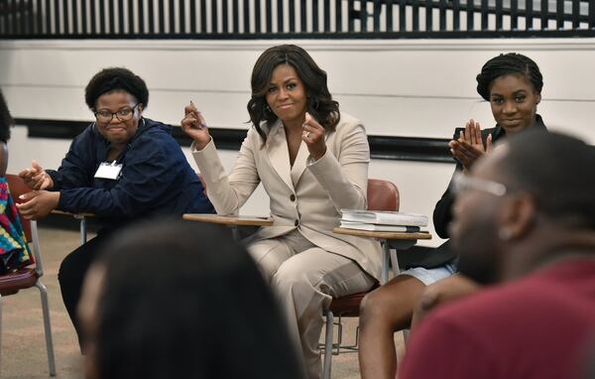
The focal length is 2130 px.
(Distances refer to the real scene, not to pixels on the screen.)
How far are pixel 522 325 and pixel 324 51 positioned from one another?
10501 millimetres

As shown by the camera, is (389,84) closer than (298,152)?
No

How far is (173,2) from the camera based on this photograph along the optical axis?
48.1ft

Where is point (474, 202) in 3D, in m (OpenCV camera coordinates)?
(0.25, 0.02, 3.02)

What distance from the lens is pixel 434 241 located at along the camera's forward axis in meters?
12.3

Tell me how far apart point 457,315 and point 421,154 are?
9689 millimetres

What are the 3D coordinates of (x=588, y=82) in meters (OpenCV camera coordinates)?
(1.50, -0.55, 10.99)

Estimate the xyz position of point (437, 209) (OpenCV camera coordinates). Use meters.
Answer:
(0.49, 0.07, 7.42)

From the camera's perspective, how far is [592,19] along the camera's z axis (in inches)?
439

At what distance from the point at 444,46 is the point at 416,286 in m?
4.87

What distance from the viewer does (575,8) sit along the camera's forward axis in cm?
1125

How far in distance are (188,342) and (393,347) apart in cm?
516

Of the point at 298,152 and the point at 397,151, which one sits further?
the point at 397,151

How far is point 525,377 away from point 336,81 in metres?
10.4

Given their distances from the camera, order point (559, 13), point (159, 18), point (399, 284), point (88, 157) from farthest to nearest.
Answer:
1. point (159, 18)
2. point (559, 13)
3. point (88, 157)
4. point (399, 284)

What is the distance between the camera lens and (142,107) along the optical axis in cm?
883

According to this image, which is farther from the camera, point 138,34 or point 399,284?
point 138,34

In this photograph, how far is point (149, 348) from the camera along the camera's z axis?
2.01 meters

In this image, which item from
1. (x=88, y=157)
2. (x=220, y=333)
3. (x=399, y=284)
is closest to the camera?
(x=220, y=333)

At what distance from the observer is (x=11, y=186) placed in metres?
8.97

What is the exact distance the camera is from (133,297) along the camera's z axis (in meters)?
2.03

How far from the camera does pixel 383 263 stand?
7.49 meters

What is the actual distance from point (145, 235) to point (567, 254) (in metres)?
0.80
